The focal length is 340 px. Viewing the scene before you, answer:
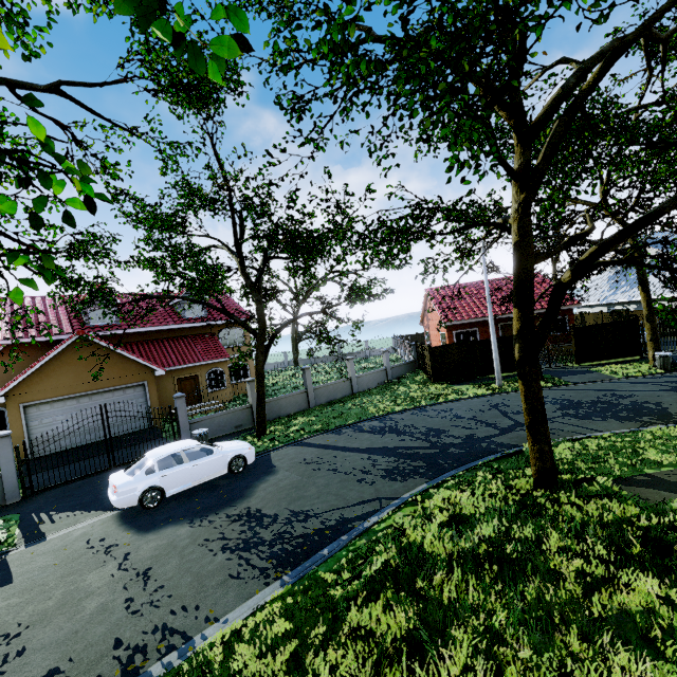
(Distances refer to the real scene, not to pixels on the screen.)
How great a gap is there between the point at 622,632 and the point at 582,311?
43.9m

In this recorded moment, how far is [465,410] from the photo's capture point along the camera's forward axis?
15.7 metres

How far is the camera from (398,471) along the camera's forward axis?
1038 cm

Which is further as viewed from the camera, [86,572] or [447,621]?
[86,572]

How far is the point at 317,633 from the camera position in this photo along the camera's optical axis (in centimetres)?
518

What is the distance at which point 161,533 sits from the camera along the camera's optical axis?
868cm

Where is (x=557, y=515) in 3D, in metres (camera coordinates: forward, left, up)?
(6.73, -4.36, -3.52)

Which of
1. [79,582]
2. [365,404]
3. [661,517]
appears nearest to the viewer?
[661,517]

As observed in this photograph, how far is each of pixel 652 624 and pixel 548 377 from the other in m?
17.6

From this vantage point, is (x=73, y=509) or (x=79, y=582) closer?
(x=79, y=582)

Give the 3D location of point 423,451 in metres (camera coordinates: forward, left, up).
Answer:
(11.66, -2.93, -3.88)

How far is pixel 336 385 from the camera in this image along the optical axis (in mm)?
22188

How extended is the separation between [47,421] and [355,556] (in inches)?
663

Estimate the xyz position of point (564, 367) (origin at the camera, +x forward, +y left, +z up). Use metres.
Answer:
(21.70, -14.48, -1.87)

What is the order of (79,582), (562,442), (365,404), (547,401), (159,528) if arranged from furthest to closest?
1. (365,404)
2. (547,401)
3. (562,442)
4. (159,528)
5. (79,582)

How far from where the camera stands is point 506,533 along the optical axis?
6.59m

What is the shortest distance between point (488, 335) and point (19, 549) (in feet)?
92.7

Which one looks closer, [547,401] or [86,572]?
[86,572]

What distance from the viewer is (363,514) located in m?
8.30

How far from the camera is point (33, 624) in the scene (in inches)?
243

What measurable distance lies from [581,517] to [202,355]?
76.9ft

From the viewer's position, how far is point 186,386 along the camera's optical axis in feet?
78.3

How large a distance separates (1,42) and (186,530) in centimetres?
973
